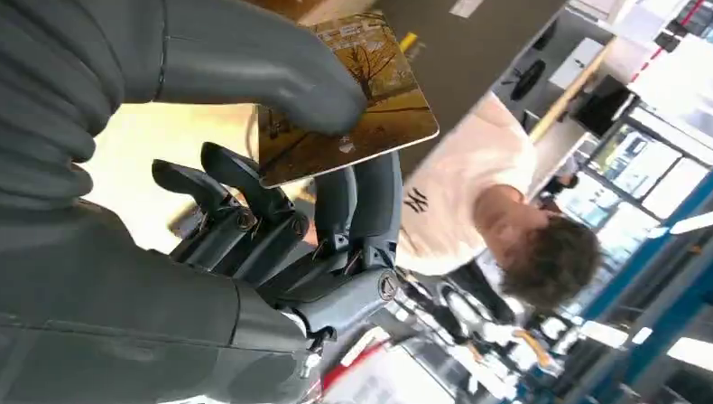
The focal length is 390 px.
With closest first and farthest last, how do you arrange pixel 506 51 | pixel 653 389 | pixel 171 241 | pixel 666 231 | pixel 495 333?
pixel 506 51 < pixel 171 241 < pixel 495 333 < pixel 653 389 < pixel 666 231

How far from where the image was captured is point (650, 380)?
332.4cm

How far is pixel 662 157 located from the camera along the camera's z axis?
5076mm

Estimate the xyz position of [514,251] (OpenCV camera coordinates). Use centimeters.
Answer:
(33.2, 10.4, 81.2)

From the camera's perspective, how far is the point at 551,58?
2.667 meters

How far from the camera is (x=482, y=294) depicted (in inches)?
83.18

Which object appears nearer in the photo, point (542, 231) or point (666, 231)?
point (542, 231)

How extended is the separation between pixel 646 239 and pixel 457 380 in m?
3.106

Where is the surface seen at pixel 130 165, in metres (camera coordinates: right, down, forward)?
(-0.260, -0.041, 0.449)

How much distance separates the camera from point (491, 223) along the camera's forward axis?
88.5 cm

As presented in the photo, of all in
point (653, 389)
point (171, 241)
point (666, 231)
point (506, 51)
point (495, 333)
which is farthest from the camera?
point (666, 231)

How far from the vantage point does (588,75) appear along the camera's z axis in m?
2.671

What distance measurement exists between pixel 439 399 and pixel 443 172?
4.824 m

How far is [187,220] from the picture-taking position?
0.584 metres

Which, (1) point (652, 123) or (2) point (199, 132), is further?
(1) point (652, 123)

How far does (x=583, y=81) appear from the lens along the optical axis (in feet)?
8.599

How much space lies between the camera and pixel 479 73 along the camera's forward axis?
43.1 cm

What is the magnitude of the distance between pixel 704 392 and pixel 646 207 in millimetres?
2941

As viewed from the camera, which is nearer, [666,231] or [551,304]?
[551,304]

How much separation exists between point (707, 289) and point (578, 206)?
182.2cm

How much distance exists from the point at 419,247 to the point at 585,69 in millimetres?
2260

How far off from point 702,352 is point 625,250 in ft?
8.904

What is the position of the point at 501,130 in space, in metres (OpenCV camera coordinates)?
(0.356, -0.175, 0.954)
